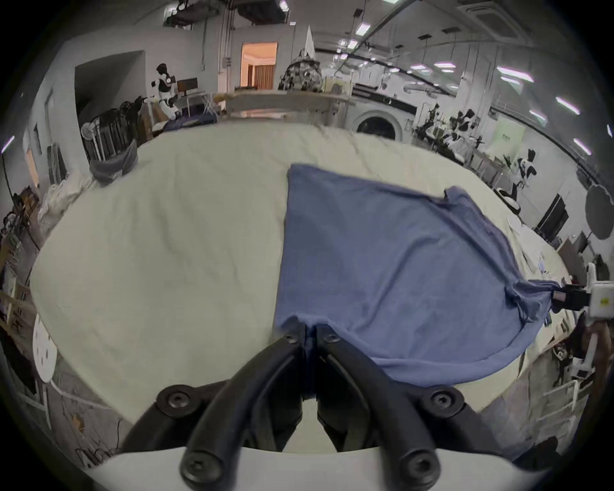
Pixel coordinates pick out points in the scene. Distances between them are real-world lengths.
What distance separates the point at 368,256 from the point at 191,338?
0.254m

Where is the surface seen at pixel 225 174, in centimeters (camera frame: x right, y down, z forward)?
(-17.7, -15.5, 35.1)

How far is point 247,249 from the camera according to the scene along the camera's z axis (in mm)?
240

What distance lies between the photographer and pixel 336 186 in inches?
14.45

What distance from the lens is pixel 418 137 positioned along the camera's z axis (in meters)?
4.945

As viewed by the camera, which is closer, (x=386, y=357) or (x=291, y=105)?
(x=386, y=357)

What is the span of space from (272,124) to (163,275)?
2.613 feet

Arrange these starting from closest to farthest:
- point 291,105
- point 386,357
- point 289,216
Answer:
point 386,357, point 289,216, point 291,105

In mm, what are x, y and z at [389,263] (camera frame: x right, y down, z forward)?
(124, 26, 257)

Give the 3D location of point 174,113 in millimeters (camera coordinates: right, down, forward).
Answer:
(-2409, -2412, 2108)

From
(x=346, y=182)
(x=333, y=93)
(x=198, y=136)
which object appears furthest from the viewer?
(x=333, y=93)

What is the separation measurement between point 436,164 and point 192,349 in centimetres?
107.5

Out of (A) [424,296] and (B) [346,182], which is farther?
(B) [346,182]

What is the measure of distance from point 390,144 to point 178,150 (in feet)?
2.990

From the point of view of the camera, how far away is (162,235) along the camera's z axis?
8.95 inches

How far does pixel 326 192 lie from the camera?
1.139 ft

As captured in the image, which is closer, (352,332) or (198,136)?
(352,332)

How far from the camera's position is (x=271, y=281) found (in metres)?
0.216

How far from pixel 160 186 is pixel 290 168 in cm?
30.0

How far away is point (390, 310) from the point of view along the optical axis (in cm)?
20.9

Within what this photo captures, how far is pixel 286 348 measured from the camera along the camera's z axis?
8.1 centimetres

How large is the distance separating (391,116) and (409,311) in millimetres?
1562

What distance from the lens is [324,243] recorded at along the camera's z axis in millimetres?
264
